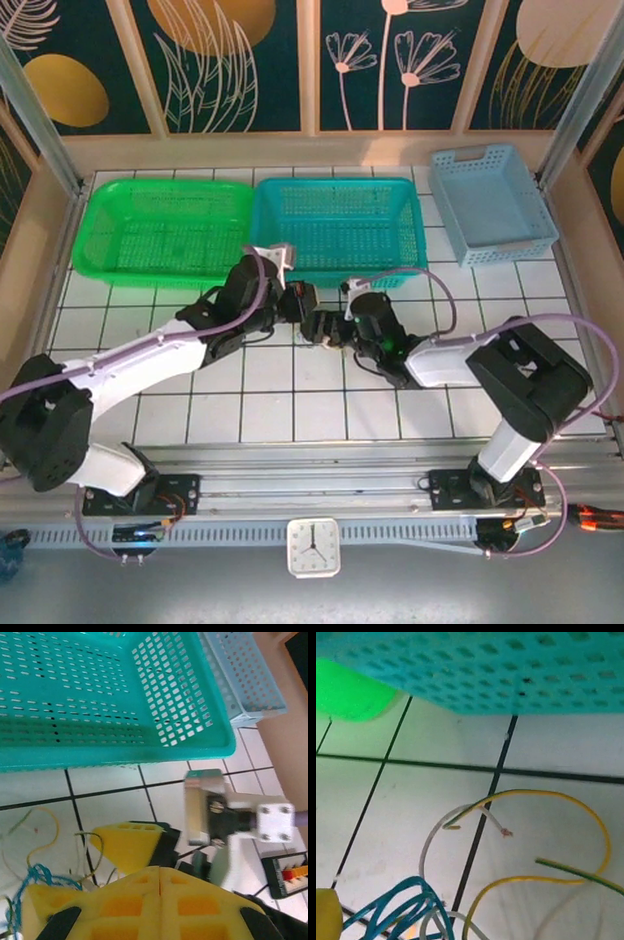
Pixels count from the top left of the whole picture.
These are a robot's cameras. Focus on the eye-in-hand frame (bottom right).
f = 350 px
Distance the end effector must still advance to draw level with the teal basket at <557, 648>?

Around 5 cm.

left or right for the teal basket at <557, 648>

Right.

